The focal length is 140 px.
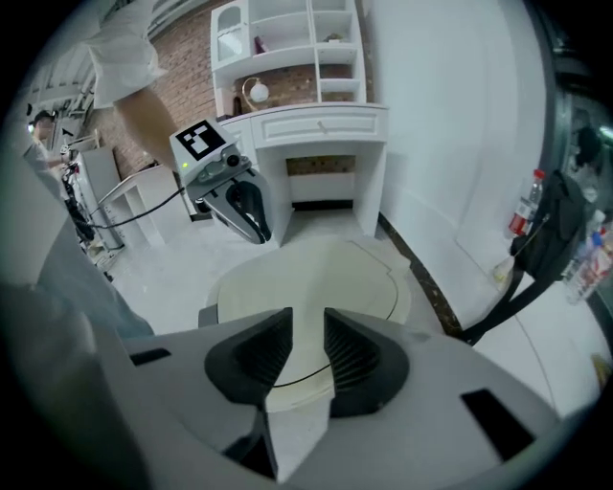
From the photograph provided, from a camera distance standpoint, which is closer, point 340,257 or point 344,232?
point 340,257

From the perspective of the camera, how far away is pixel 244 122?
51.9 cm

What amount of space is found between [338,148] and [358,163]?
198 millimetres

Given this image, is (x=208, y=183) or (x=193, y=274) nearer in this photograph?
(x=208, y=183)

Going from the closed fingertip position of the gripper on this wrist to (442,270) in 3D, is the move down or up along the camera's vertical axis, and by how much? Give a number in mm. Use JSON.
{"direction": "down", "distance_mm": 67}

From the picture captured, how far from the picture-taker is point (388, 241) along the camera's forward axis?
0.908 m

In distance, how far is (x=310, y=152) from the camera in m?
1.068

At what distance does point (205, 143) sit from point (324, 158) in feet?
4.106

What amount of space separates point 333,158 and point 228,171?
1.248 m

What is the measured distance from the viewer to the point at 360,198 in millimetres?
1078

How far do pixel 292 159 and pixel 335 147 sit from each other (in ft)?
1.324

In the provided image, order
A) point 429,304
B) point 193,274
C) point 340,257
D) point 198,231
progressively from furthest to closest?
point 198,231 → point 193,274 → point 429,304 → point 340,257

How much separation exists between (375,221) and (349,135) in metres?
0.504

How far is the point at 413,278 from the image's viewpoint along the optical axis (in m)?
0.638

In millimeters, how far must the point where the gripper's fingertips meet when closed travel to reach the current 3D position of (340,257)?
140

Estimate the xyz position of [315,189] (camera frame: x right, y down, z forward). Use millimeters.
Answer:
(53, -487, 1330)

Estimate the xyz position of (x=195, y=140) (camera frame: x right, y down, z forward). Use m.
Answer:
(-0.154, -0.135, 0.141)

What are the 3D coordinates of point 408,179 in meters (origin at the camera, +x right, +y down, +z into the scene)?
(0.533, -0.329, 0.662)

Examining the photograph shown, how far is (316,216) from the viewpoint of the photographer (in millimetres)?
1308

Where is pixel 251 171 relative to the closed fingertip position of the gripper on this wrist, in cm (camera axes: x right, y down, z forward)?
(-8.7, -16.3, 10.5)

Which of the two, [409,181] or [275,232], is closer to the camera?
[409,181]

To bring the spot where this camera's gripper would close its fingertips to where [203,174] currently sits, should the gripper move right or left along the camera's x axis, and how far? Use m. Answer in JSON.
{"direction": "left", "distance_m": 0.141}

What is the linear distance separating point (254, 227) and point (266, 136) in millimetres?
598

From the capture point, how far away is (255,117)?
0.508 metres

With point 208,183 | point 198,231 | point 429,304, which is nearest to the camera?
point 208,183

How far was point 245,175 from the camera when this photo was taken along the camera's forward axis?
0.673ft

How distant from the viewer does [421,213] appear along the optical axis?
58.3cm
